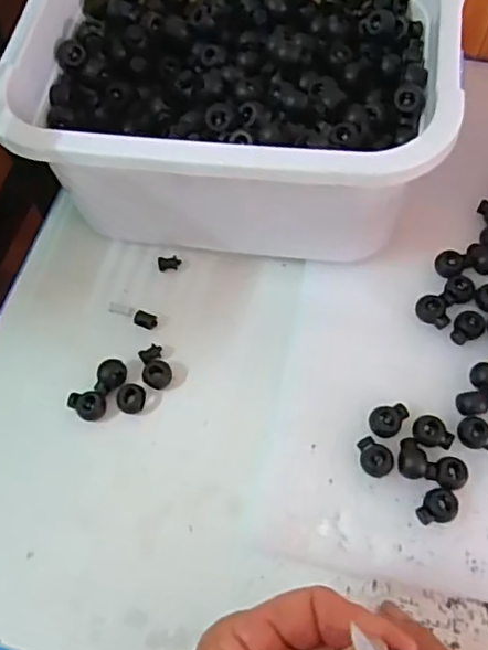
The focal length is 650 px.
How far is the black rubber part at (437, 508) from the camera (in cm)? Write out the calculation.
Opposite edges: (416, 509), (458, 509)
Actual size ≈ 2.3 cm
Apparent size = 458 − 416 = 42 px
Depth = focal length × actual size ÷ apparent size = 650 × 2.3 ÷ 42 = 35.6 cm
